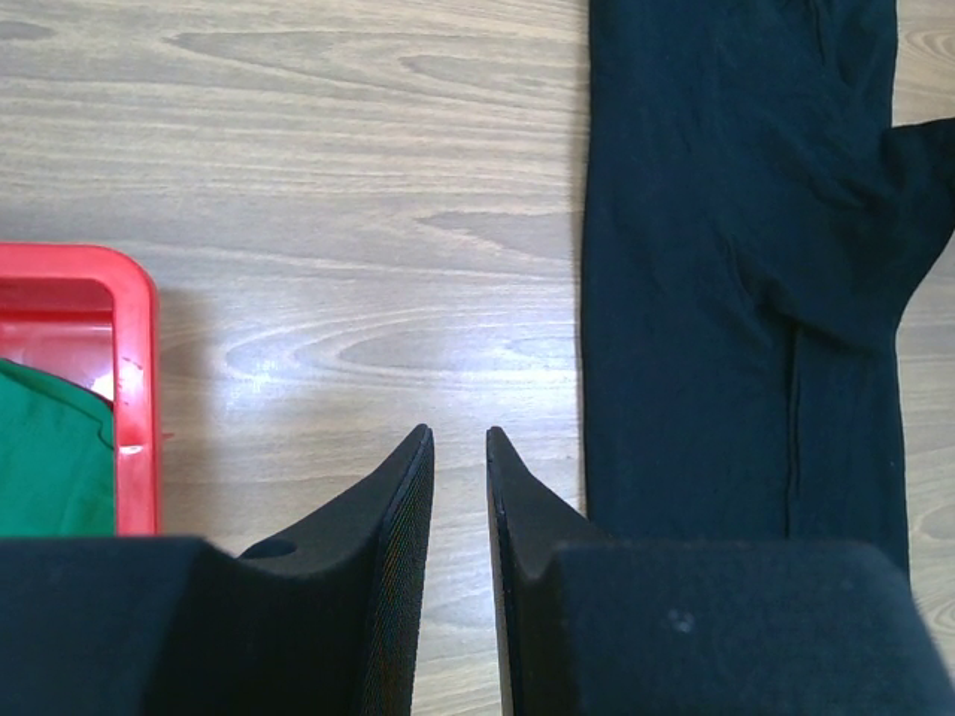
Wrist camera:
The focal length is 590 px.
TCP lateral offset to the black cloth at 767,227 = right 8.0 inches
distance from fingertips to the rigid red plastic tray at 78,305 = 8.0 inches
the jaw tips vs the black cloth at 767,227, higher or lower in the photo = lower
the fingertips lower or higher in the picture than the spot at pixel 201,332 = lower
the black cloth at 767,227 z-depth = 15.6 inches
